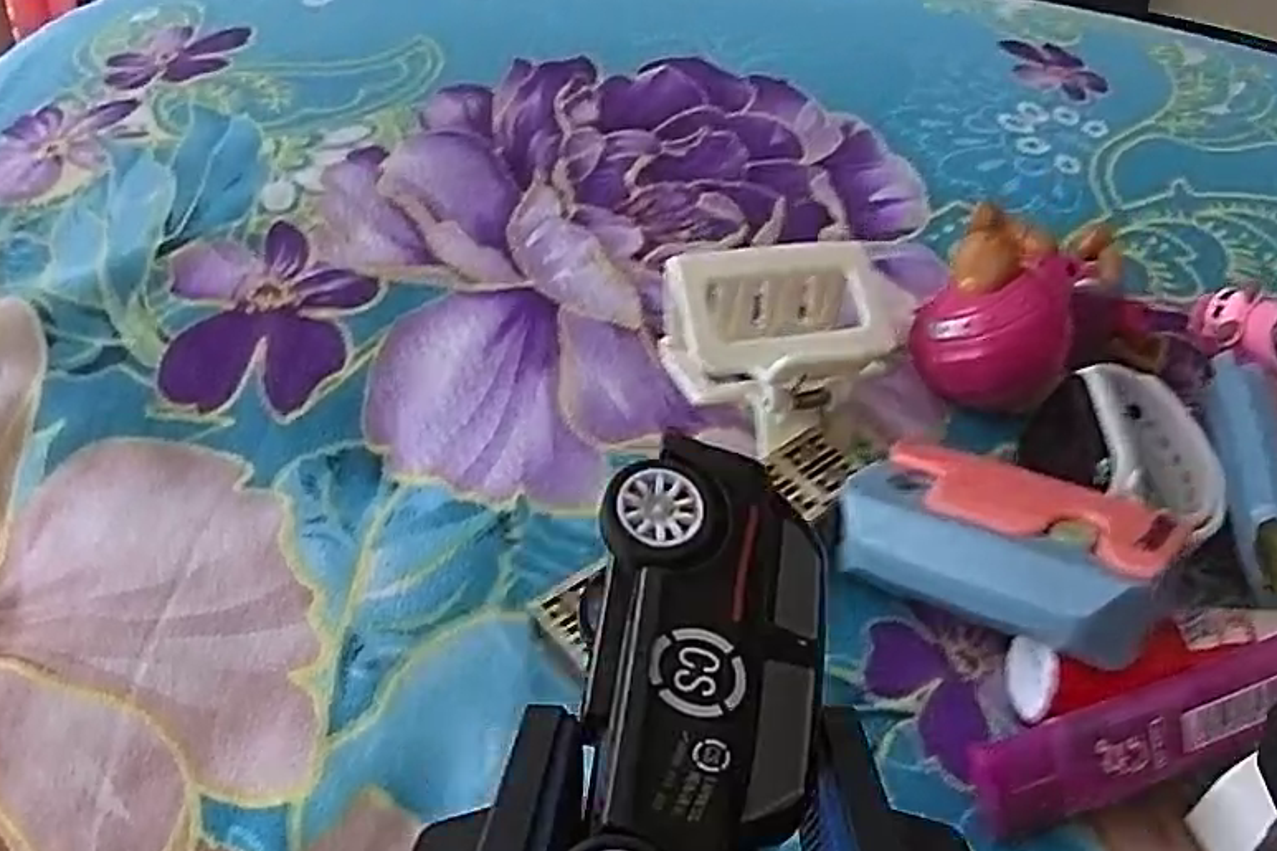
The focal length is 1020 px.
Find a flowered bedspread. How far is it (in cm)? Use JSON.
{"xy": [66, 582], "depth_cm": 20.4}
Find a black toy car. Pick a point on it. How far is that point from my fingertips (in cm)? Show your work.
Where the fingertips would meet: at (677, 732), depth ≈ 13.1 cm
Black toy car: at (709, 627), depth ≈ 10.8 cm
Ahead = object depth - fingertip depth = 10.8 - 13.1 = -2.3 cm
Right of the fingertips ≈ 0.3 cm
Down from the fingertips ≈ -1.8 cm
Distance = √(ahead² + right² + down²) = √((-2.3)² + 0.3² + (-1.8)²) = 2.9 cm
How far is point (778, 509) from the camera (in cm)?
11.8
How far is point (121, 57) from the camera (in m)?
0.371
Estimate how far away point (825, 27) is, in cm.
38.6
